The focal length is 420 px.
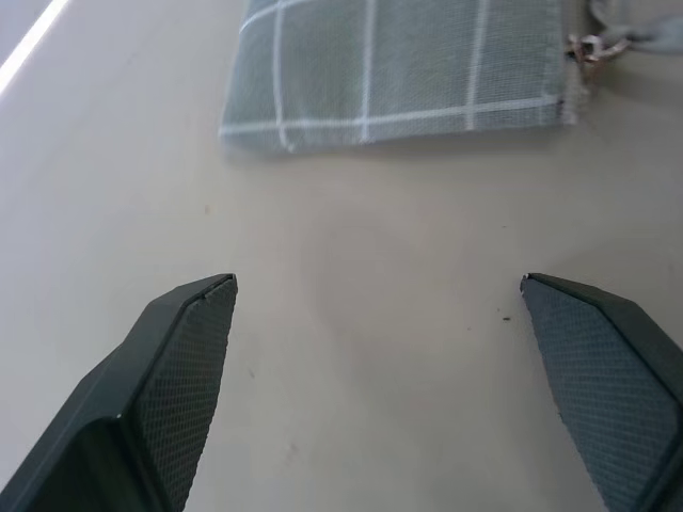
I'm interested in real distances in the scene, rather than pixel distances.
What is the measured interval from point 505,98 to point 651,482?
80 millimetres

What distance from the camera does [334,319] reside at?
12.0 cm

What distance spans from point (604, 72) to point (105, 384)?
0.12 m

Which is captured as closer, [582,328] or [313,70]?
[582,328]

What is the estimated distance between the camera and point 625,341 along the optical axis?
6.7 cm

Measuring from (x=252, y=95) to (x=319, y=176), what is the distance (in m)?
0.05

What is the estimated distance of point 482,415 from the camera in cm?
9.1

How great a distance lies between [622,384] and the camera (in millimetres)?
68

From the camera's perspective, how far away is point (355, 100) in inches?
5.04

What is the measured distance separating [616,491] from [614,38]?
0.301 feet

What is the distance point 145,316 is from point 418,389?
0.213 ft

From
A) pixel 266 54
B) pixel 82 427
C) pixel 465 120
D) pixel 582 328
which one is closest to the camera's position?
pixel 82 427

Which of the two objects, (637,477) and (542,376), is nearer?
(637,477)

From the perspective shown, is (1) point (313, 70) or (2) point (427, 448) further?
(1) point (313, 70)

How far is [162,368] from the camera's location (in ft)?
0.21

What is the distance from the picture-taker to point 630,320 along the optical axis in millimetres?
70

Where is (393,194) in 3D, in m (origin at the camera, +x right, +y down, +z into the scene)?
(0.014, -0.018, 0.119)

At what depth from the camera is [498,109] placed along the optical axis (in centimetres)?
9.9

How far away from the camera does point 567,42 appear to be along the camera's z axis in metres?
0.09

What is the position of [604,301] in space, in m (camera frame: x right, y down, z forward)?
(0.047, 0.008, 0.074)

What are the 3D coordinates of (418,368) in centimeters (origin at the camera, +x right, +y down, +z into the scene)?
(1.9, 2.8, 10.5)

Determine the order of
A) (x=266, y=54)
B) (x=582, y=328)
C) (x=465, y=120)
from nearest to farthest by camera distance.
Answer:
(x=582, y=328), (x=465, y=120), (x=266, y=54)

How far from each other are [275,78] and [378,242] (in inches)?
2.83
